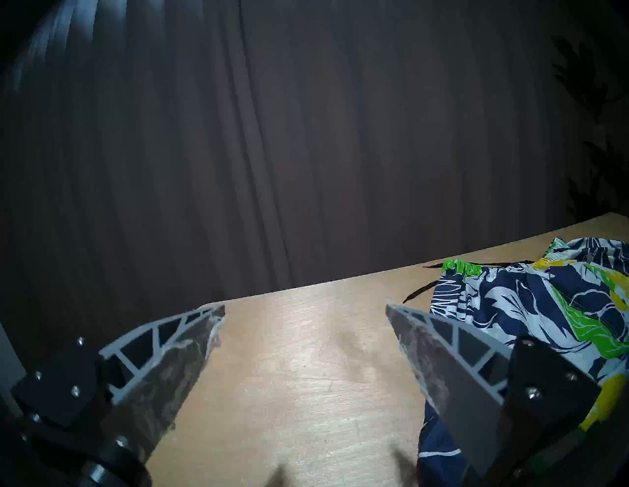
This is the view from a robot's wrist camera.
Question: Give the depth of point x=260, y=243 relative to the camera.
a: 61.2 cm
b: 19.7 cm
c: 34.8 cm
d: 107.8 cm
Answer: d

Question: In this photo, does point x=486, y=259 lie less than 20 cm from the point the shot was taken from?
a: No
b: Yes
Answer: a

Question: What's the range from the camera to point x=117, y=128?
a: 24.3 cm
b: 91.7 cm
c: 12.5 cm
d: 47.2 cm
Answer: b

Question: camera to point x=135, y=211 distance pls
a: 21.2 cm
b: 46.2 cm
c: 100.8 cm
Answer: c

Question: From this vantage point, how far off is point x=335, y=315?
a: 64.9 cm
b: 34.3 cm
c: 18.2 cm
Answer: b

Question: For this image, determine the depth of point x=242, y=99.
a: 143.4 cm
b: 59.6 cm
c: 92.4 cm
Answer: c

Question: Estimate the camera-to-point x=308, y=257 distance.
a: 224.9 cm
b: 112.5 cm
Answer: b

